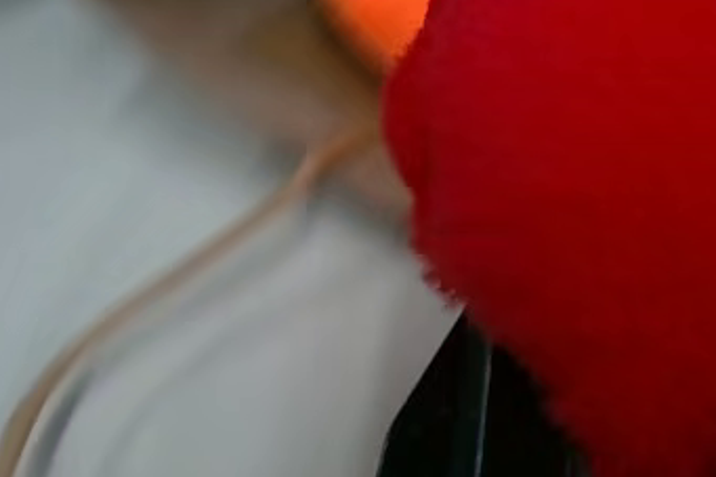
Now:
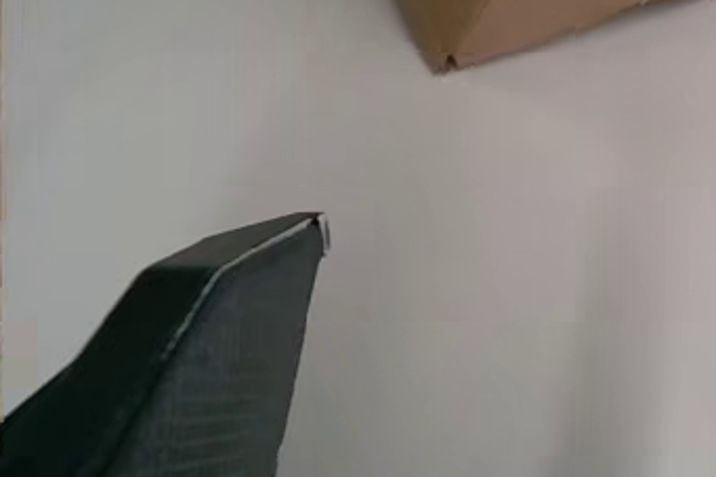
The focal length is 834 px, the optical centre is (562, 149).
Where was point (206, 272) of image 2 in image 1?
on the gripper
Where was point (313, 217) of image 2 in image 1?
on the gripper
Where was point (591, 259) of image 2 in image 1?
out of view
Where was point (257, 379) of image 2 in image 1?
on the gripper
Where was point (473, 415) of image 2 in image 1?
out of view
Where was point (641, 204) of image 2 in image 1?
out of view
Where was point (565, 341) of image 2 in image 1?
out of view
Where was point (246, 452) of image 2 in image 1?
on the gripper
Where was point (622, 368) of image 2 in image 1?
out of view
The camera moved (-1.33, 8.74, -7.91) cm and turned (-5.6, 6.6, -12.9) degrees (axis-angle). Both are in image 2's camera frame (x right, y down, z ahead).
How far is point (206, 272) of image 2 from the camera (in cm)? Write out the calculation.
Match in image 1: it moves with the camera, so can't triangulate
Depth ≈ 7.2 cm
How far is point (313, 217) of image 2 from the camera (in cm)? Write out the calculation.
Match in image 1: it moves with the camera, so can't triangulate
Depth ≈ 10.2 cm
